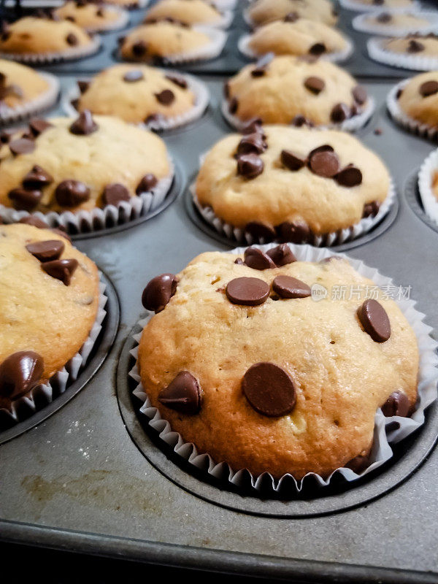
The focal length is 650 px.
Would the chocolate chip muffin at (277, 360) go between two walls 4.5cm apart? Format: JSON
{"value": false}
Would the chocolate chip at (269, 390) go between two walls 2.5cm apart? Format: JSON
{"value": true}
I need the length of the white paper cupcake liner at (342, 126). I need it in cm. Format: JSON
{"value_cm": 5.9}
